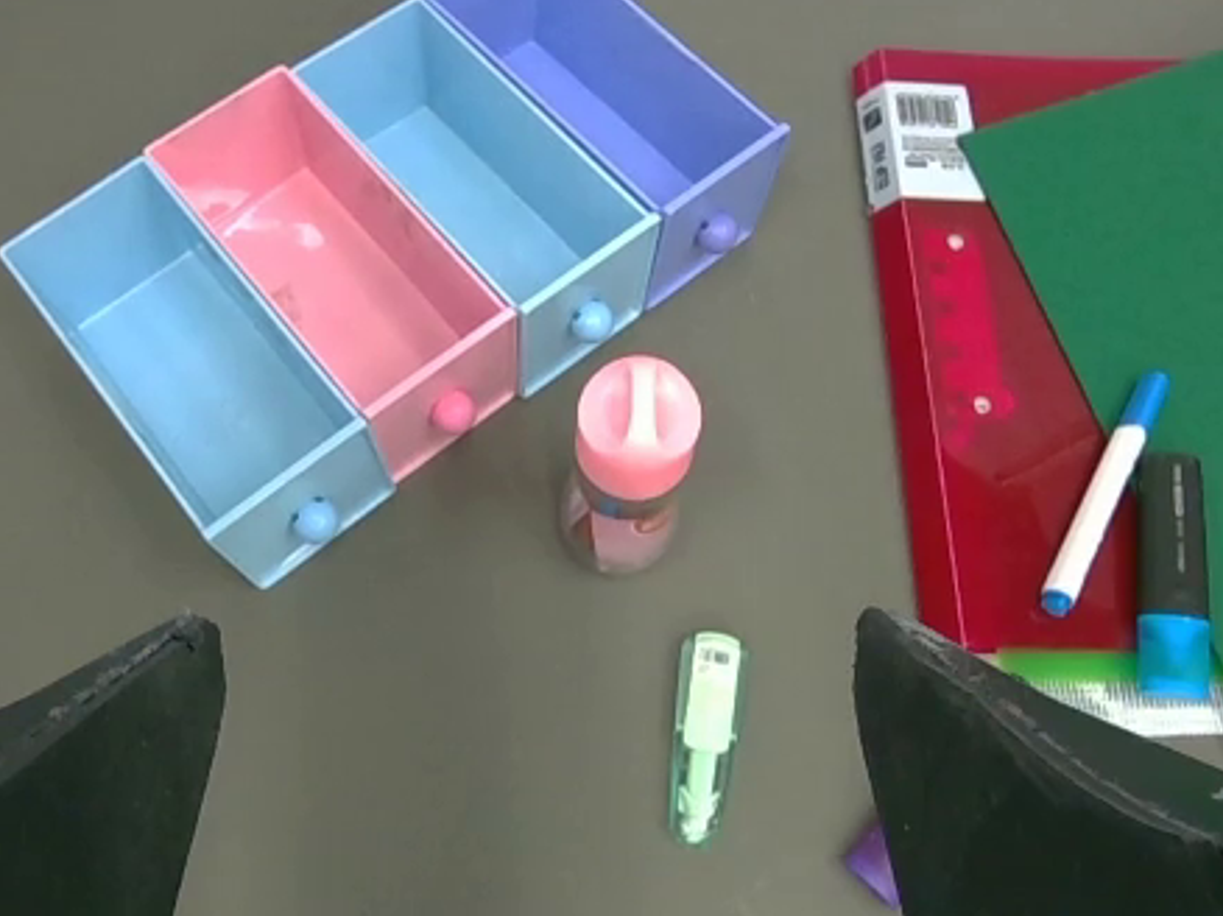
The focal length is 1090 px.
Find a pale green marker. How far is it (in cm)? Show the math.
Position in the image: (713, 657)
Edge pixels: (696, 845), (716, 631)
Apparent span = √((716 - 696)² + (845 - 631)²) = 215 px
Physical span ≈ 8.5 cm
Depth = focal length × physical span / apparent span = 1090 × 8.5 / 215 = 43.1 cm
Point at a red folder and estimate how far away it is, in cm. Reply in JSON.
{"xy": [998, 434], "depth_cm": 48.4}
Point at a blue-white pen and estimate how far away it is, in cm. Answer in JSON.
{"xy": [1129, 439], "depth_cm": 46.8}
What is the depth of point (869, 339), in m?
0.518
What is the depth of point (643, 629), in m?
0.466
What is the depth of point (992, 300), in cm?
50.9
